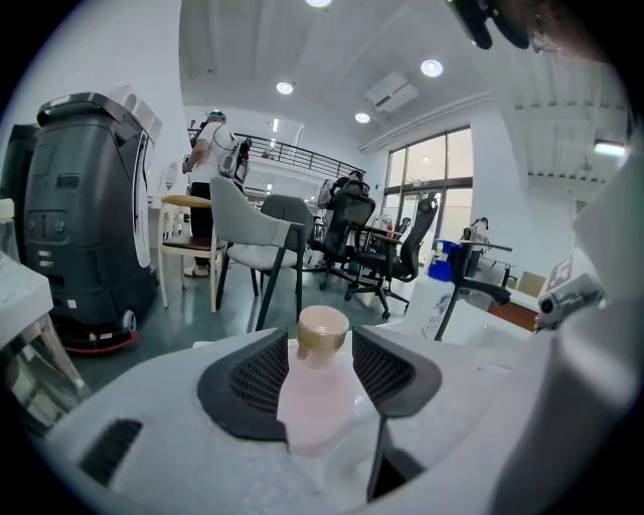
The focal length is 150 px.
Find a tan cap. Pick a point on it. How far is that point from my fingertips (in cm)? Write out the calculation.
Where the fingertips would meet: pixel (332, 324), depth ~ 11.0 cm
Tan cap: pixel (324, 329), depth ~ 8.4 cm
Ahead = object depth - fingertip depth = 8.4 - 11.0 = -2.6 cm
Right of the fingertips ~ -0.7 cm
Down from the fingertips ~ -0.9 cm
Straight-line distance = sqrt(ahead**2 + right**2 + down**2) = sqrt((-2.6)**2 + (-0.7)**2 + (-0.9)**2) = 2.8 cm
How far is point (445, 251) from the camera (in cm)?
17.3
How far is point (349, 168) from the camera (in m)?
6.08
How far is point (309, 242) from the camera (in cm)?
174.5
